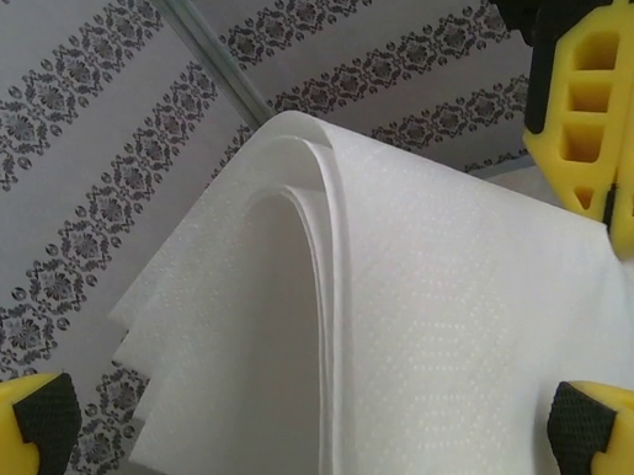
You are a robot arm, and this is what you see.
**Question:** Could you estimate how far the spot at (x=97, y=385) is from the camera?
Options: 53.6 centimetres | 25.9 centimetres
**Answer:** 53.6 centimetres

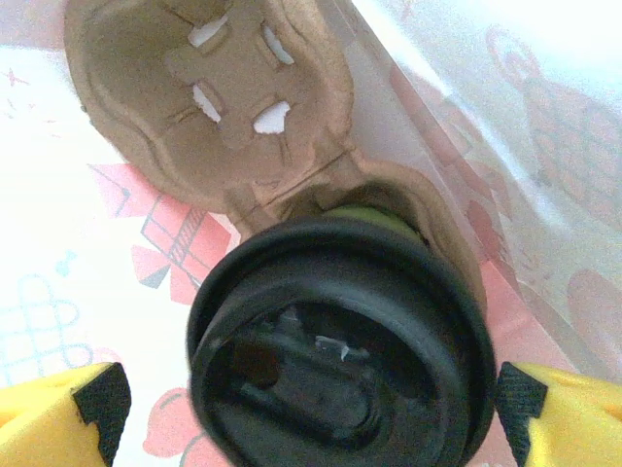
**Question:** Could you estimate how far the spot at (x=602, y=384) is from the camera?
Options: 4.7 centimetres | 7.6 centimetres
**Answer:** 7.6 centimetres

